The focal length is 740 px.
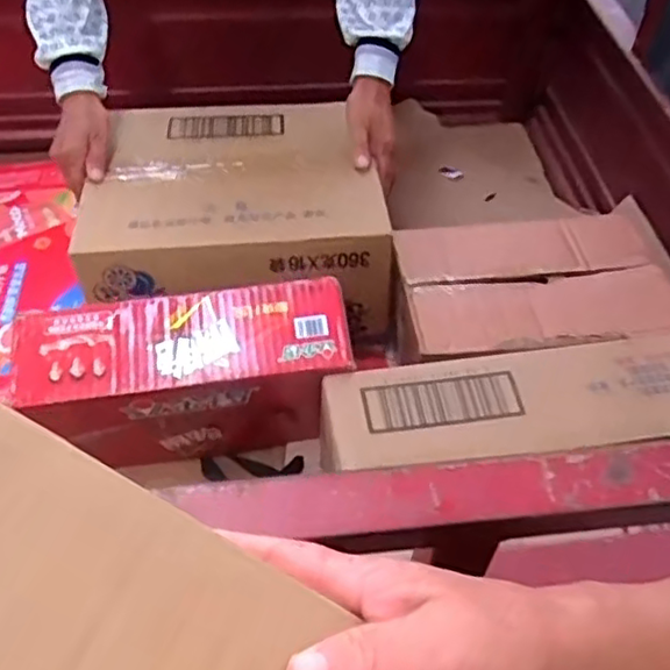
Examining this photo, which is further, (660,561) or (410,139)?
(410,139)

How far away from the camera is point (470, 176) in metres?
1.194

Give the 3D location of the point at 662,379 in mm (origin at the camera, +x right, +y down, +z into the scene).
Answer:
(320, 44, 728)

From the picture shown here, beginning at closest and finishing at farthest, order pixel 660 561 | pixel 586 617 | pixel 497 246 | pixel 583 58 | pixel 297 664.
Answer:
1. pixel 297 664
2. pixel 586 617
3. pixel 660 561
4. pixel 497 246
5. pixel 583 58

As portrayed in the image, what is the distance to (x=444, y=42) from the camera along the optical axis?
1260mm

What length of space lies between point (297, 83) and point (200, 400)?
69.7 centimetres

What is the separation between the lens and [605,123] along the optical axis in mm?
1058

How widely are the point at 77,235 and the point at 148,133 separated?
0.733ft

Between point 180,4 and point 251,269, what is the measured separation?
58.5 centimetres

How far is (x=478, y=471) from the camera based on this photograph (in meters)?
0.420

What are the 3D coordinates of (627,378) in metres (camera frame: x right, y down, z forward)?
(0.287, 0.043, 0.730)

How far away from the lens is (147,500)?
10.46 inches

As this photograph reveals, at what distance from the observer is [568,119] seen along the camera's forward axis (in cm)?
121.3

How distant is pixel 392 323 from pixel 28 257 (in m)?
0.569

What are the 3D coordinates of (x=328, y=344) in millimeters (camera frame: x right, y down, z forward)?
(-6, 10, 738)

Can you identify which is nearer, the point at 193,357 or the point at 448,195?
the point at 193,357

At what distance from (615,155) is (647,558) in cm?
68.8

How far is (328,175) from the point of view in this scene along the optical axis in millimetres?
878

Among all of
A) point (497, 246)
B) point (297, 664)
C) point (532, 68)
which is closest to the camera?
point (297, 664)

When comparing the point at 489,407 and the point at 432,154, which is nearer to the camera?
the point at 489,407

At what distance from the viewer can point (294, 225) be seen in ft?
2.736

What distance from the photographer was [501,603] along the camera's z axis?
11.10 inches

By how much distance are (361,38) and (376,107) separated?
0.089 m
